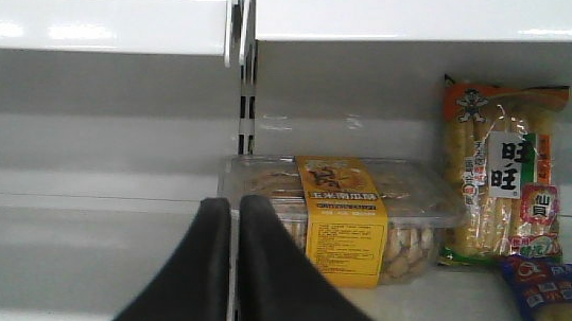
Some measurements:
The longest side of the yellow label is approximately 6 inches.
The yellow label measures 3 inches across.
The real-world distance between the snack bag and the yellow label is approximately 8 inches.
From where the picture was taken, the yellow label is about 19 inches away.
